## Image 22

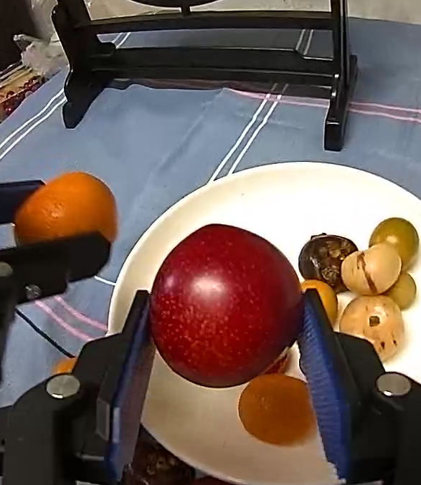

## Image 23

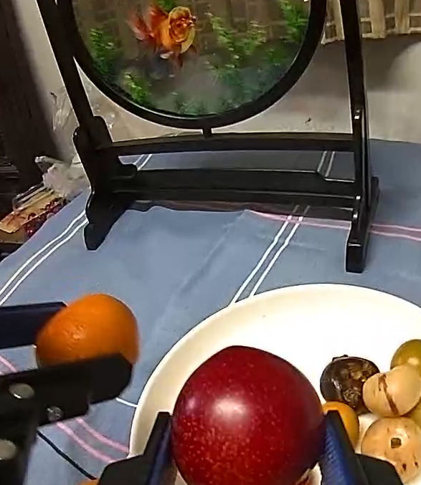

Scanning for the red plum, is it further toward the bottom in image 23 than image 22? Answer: Yes.
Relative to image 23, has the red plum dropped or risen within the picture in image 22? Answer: Risen.
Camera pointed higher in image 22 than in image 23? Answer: No.
